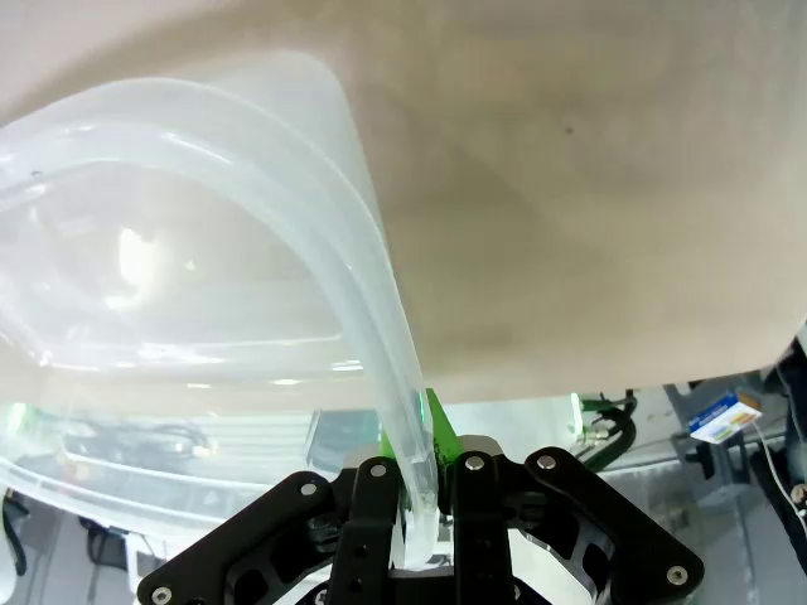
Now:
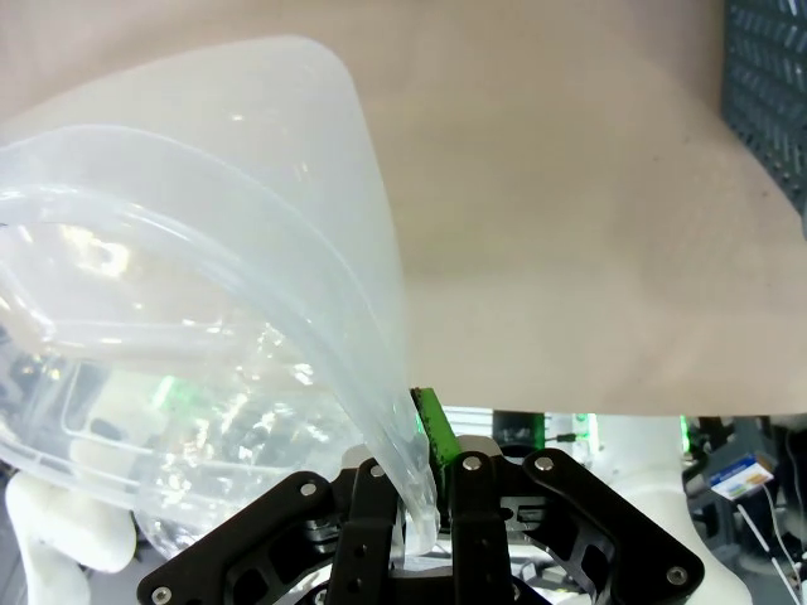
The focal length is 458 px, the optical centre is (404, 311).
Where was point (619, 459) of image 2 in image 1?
hidden
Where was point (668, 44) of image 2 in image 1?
out of view
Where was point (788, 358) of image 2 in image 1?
[693, 284]
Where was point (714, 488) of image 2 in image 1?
[694, 434]
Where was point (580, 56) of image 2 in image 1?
out of view
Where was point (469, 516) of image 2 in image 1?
on the gripper
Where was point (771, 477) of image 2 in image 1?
[759, 414]
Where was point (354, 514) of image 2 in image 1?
on the gripper
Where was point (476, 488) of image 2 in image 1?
on the gripper
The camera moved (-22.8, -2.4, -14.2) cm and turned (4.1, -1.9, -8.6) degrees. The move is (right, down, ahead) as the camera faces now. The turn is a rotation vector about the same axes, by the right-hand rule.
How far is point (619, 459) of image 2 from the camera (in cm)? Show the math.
Same point in image 1: hidden, so can't triangulate
Depth by eye ≈ 51.6 cm
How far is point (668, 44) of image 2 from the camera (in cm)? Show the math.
Same point in image 1: out of view, so can't triangulate
Depth by eye ≈ 20.3 cm
